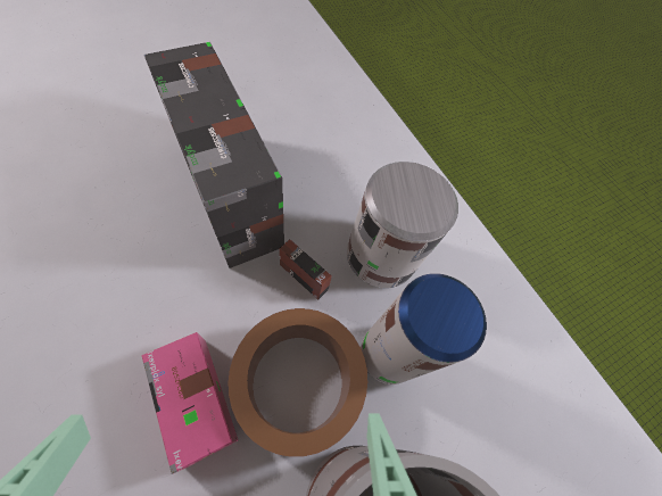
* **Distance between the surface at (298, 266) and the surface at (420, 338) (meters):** 0.144 m
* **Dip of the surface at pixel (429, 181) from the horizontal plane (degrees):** 0°
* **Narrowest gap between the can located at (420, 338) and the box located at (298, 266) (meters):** 0.054 m
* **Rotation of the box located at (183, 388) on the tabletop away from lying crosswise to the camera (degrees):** 64°
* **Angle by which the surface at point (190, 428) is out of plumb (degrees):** 90°
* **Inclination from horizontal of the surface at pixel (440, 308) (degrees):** 0°
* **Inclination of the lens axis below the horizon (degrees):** 63°
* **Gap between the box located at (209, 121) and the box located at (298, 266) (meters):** 0.012 m
